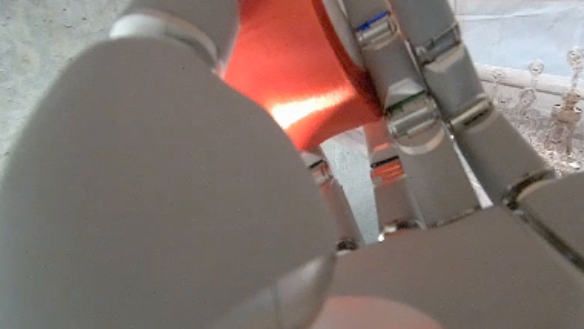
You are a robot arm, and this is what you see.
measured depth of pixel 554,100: 428 mm
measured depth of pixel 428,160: 100 mm
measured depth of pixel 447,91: 102 mm
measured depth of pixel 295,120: 124 mm
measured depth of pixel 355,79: 113 mm
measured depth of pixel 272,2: 108 mm
